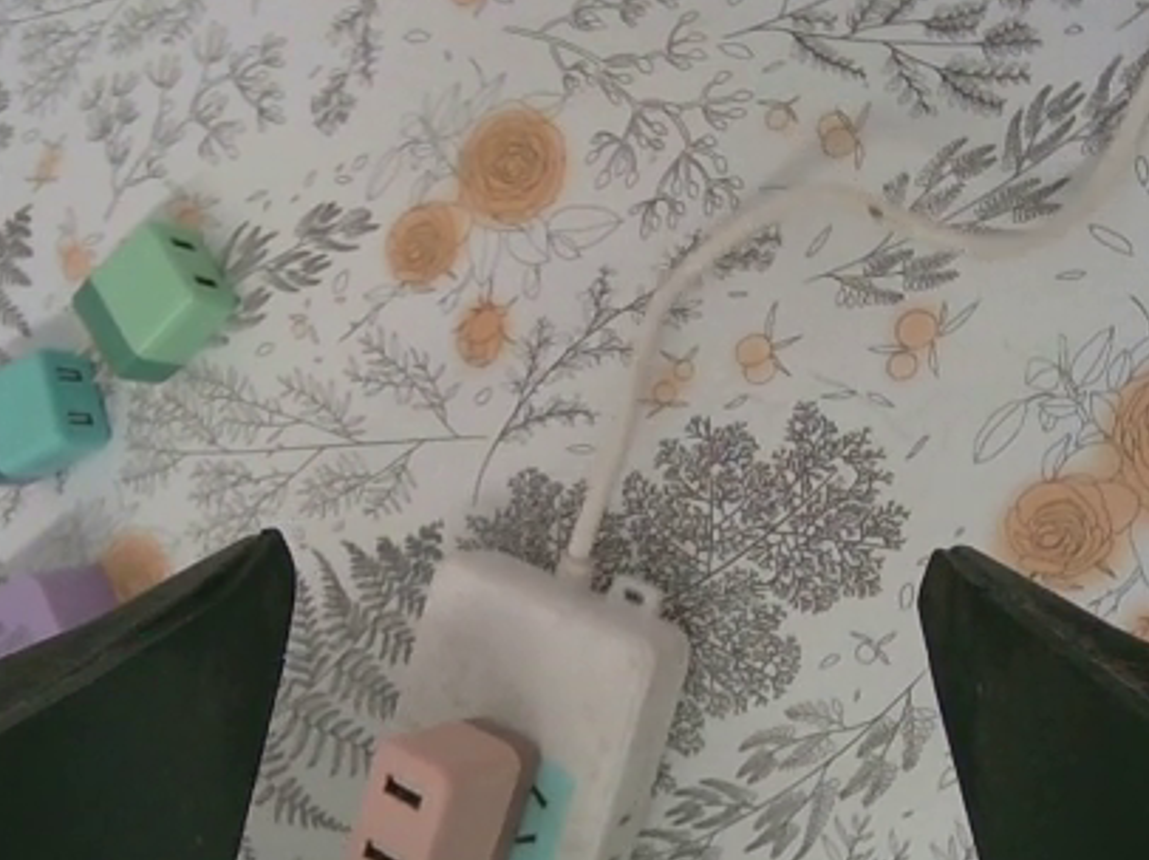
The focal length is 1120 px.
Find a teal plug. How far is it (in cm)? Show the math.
Location: (154, 301)
Endpoints: (102, 355), (208, 249)
Size in pixels = √((208 − 102)² + (355 − 249)²) = 150 px
Actual size ≈ 5.3 cm
Depth = focal length × actual size ÷ size in pixels = 1120 × 5.3 ÷ 150 = 39.6 cm
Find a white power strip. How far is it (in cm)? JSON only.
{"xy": [539, 654], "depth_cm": 30.6}
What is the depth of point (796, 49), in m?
0.333
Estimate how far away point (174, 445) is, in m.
0.417
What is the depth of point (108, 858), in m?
0.097
